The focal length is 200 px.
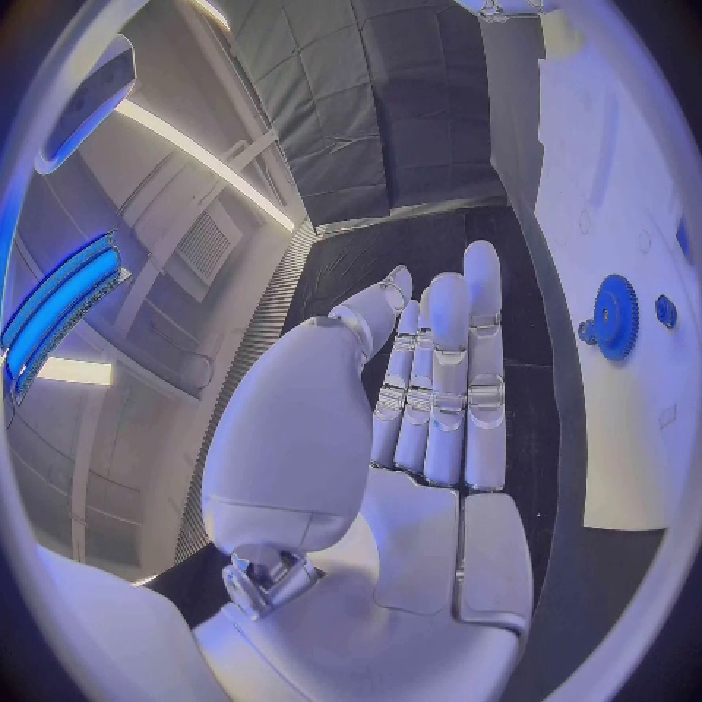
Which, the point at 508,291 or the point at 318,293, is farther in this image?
the point at 318,293

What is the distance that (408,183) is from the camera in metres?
0.93

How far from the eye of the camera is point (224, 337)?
166.3cm

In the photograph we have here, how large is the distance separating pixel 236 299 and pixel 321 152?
1439 millimetres

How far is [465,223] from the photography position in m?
0.90

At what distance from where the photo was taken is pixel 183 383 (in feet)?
4.54

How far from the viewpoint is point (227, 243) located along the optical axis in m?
1.70

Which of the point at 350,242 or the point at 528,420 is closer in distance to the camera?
the point at 528,420

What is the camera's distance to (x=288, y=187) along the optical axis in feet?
6.93

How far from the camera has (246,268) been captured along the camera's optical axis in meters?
1.86

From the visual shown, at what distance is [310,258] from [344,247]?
10.65 inches

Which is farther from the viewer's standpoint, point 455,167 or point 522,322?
point 455,167

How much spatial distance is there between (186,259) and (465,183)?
222.9 cm

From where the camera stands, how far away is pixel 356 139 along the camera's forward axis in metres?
0.76

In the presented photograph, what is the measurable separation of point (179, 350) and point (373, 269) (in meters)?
1.78

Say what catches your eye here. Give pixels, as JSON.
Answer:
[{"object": "gear", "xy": [614, 316]}]

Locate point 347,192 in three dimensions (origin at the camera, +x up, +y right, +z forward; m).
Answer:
(0.741, -0.038, 1.002)

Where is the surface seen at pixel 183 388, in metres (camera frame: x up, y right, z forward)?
(-0.254, -1.523, 1.374)
